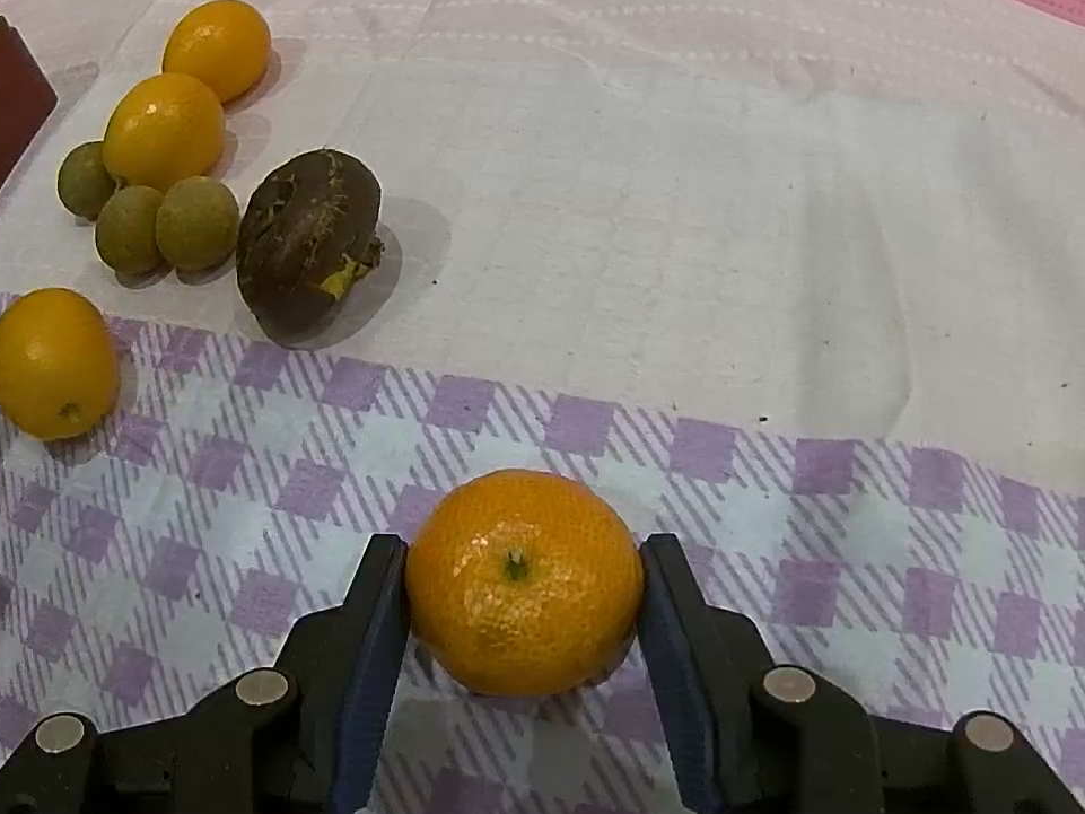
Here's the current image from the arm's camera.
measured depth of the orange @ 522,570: 10.0 centimetres
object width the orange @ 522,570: 3.7 centimetres
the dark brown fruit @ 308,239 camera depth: 13.9 centimetres
